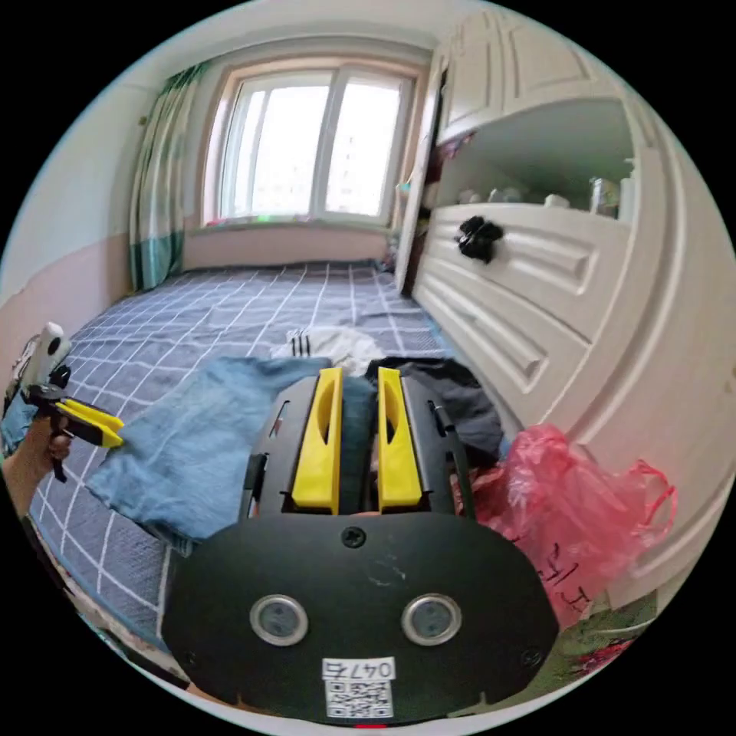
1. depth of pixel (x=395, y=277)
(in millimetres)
Approximately 1448 millimetres.
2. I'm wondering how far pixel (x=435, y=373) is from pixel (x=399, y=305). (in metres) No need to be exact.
Approximately 0.80 metres.
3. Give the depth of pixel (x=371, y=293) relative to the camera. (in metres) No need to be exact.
Approximately 1.28 metres.
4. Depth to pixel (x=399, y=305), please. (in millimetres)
Approximately 1156 millimetres.
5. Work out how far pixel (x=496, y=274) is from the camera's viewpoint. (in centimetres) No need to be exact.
Approximately 54 centimetres.
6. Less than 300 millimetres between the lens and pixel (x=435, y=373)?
No.
